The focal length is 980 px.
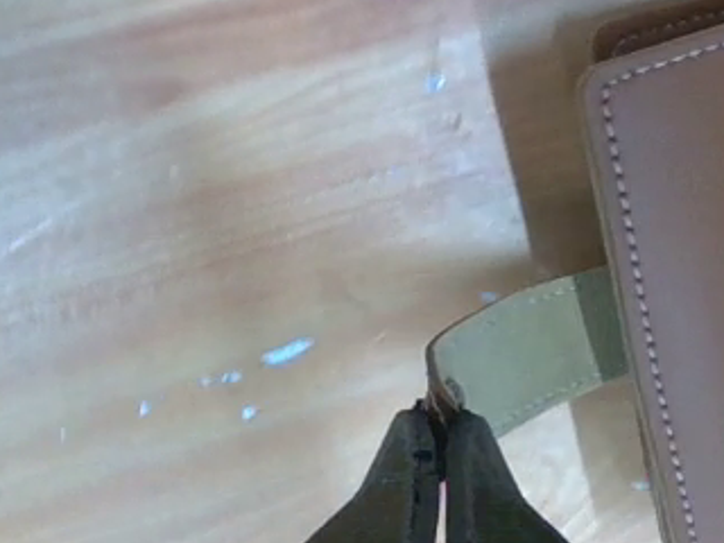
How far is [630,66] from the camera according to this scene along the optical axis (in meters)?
0.148

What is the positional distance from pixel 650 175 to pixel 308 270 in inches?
2.39

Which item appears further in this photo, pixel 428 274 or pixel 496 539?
pixel 428 274

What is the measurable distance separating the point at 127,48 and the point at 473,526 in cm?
10.0

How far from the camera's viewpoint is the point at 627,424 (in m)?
0.191

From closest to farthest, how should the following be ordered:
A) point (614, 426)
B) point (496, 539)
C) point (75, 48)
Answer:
point (496, 539) → point (75, 48) → point (614, 426)

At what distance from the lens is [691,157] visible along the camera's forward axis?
153 mm

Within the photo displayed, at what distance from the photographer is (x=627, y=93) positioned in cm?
14.7

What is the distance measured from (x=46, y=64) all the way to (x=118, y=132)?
0.015 m

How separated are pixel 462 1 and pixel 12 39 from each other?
0.072m

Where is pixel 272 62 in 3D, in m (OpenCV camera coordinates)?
(-0.014, -0.034, 0.164)

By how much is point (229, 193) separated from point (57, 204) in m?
0.028

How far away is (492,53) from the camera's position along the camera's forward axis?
168mm

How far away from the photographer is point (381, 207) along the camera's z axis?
17.3cm

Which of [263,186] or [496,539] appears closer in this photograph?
[496,539]

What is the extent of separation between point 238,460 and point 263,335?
0.024 meters

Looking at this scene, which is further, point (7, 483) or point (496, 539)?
point (7, 483)

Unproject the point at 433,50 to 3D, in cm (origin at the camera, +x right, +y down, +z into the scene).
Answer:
(1.2, -3.7, 16.7)

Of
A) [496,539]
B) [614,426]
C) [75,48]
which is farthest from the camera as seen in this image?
[614,426]

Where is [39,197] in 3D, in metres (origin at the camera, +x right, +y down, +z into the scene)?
(-0.052, -0.012, 0.164)

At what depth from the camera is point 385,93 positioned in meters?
0.168

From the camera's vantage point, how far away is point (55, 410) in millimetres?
173

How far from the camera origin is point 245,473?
0.596 feet
